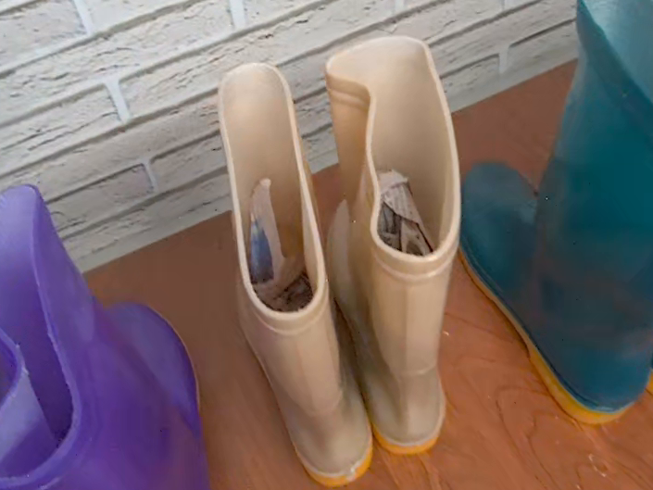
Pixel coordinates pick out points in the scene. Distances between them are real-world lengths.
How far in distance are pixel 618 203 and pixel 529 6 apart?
17.79 inches

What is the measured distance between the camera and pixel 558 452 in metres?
0.488

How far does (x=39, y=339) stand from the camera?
28.5 cm

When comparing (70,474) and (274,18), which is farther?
(274,18)

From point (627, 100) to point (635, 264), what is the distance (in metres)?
0.090

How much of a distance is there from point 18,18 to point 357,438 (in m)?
0.415

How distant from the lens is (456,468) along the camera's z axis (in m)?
0.489

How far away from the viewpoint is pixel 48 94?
0.552 m

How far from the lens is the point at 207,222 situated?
665 mm

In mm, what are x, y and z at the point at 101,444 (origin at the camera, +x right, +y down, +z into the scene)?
(-93, 75, 258)

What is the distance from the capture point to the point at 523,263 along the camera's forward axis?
0.515m

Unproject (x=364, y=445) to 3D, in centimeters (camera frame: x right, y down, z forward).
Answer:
(2.6, 13.4, 46.5)

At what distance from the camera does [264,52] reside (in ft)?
2.035

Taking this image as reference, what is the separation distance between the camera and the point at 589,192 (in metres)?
0.375

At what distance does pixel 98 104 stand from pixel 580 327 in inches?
17.79

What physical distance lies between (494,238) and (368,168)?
0.896ft

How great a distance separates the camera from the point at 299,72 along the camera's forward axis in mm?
653

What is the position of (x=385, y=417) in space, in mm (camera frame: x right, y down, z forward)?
(41, 115, 462)

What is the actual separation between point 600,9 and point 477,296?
28.6cm
